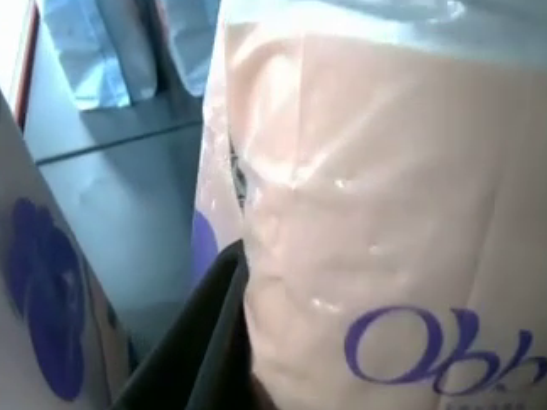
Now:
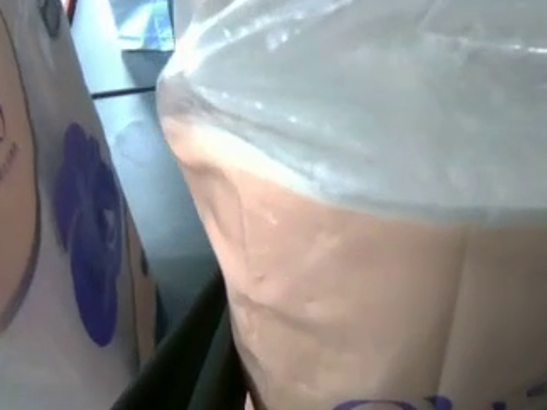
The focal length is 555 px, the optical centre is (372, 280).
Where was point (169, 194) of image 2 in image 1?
[133, 244]
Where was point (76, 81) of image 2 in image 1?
[21, 158]
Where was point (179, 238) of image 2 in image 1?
[146, 288]
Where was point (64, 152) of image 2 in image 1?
[13, 226]
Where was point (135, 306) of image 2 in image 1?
[104, 358]
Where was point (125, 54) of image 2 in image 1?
[84, 115]
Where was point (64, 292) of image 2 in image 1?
[25, 356]
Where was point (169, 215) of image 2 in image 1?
[133, 265]
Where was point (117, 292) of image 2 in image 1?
[82, 348]
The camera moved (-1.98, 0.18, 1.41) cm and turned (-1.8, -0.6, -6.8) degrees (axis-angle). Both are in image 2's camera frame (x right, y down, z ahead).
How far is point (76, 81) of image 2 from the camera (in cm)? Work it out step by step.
In image 1: (21, 158)
Lens distortion: small
Without the rotation = (21, 158) rotated by (1.8, 0.6, 6.8) degrees = (44, 100)
Shift in x = 44 - 76 = -32 px
Pixels from centre = 44 - 372 = -328 px
Depth = (focal length × move right - pixels from centre × move ahead) / shift = (555 × (-1.98) - (-328) × 1.41) / (-32) = (-1098.9 - (-462.48)) / (-32) = -636.42 / (-32) = 19.9 cm
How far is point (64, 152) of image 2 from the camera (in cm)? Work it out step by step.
In image 1: (13, 226)
Lens distortion: small
Without the rotation = (13, 226) rotated by (1.8, 0.6, 6.8) degrees = (29, 167)
Shift in x = 29 - 64 = -35 px
Pixels from centre = 29 - 372 = -343 px
Depth = (focal length × move right - pixels from centre × move ahead) / shift = (555 × (-1.98) - (-343) × 1.41) / (-35) = (-1098.9 - (-483.63)) / (-35) = -615.27 / (-35) = 17.6 cm
